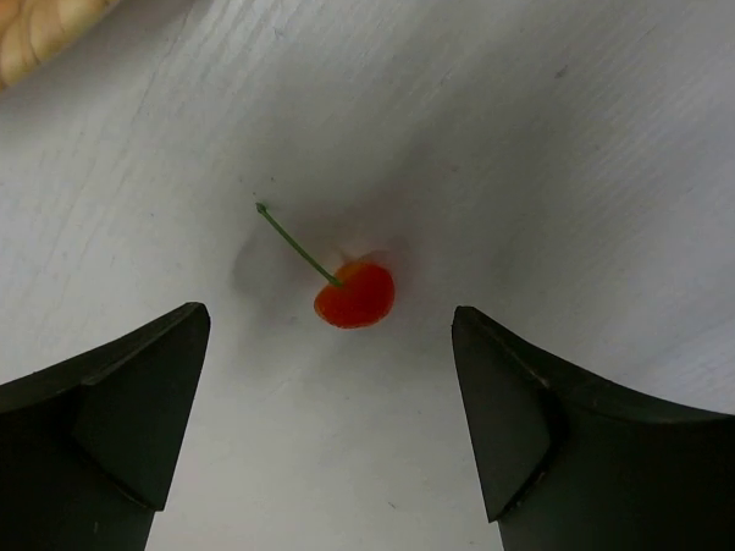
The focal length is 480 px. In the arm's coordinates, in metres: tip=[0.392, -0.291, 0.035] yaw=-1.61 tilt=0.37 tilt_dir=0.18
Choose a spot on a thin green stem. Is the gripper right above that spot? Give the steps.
Thin green stem: pixel (333, 281)
Spot straight below the gripper: (328, 309)
Offset right in the picture ≈ 0.001 m
Offset up in the picture ≈ 0.008 m
Picture right, in the arm's axes = (cos(yaw), sin(yaw)) = (cos(-1.61), sin(-1.61)) = (-0.039, -0.999)
Picture up, in the arm's axes = (-sin(yaw), cos(yaw)) = (0.999, -0.039)
Move = offset right × picture right + offset up × picture up = 0.001 × (-0.039, -0.999) + 0.008 × (0.999, -0.039) = (0.008, -0.001) m
Target = tip + move = (0.392, -0.291) + (0.008, -0.001) = (0.400, -0.292) m
Distance to move = √(0.008² + (-0.001)²) = 0.008 m
Lined up (within 0.02 m)? 0.008 < 0.02, so yes
